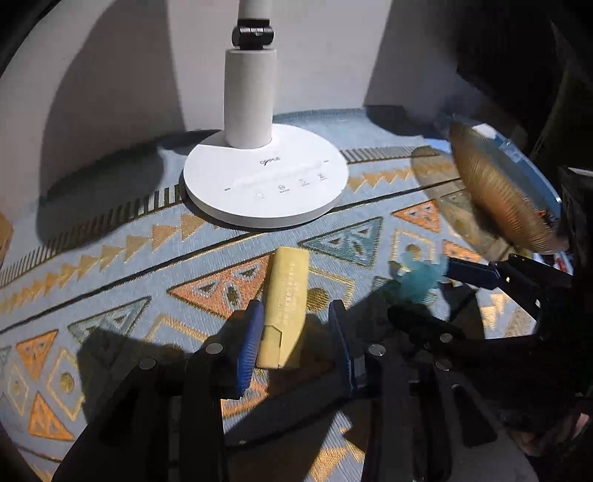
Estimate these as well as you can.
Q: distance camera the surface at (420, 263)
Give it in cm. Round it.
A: Around 15 cm.
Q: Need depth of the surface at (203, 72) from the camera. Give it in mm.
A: Maybe 181 mm.
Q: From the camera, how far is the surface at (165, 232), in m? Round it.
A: Roughly 0.16 m.
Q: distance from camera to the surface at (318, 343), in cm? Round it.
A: About 13 cm.
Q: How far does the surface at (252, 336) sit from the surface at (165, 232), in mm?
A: I get 120 mm.
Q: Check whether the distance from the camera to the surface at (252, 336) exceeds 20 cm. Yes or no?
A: no
